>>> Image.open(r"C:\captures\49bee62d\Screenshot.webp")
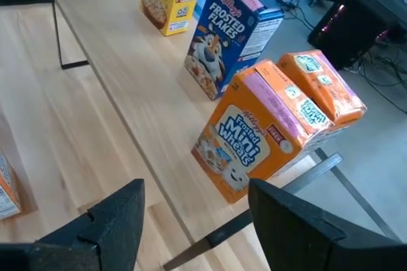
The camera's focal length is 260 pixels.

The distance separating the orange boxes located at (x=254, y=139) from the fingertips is 9.6 cm.
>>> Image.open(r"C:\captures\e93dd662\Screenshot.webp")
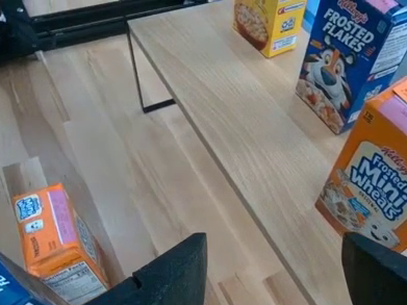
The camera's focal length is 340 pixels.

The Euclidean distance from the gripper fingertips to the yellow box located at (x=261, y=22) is 32.1 cm.
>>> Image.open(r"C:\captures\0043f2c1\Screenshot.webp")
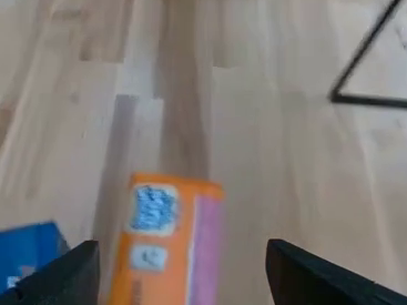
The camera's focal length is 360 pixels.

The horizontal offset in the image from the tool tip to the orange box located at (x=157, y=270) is 0.9 cm left.
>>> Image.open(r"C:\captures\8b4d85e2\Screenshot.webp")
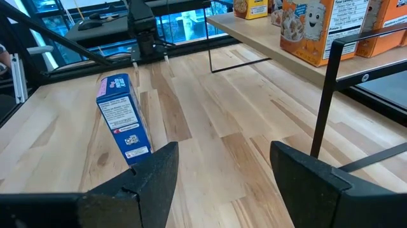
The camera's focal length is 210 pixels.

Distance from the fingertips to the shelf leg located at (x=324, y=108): 13.4 cm.
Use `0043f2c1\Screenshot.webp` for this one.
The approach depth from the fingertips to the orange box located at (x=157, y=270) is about 1.8 cm.
